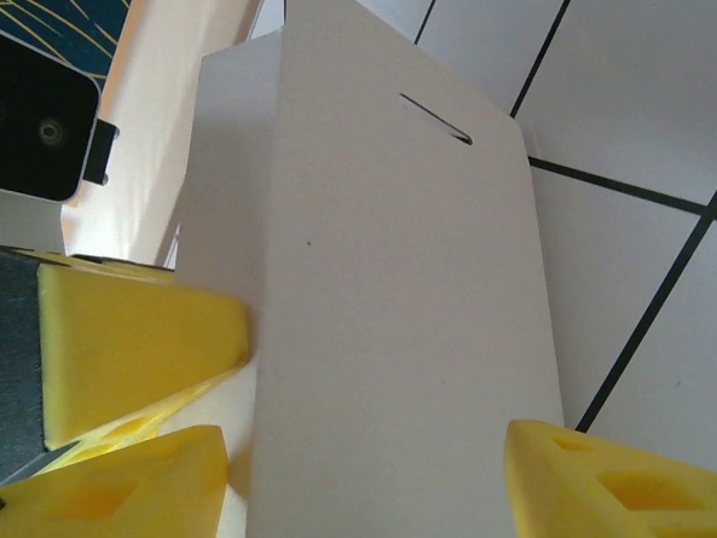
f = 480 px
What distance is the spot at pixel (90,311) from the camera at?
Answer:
3.5 in
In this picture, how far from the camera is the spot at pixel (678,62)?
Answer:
7.1 in
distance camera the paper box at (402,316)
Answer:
5.1 in
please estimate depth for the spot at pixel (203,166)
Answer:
4.8 in
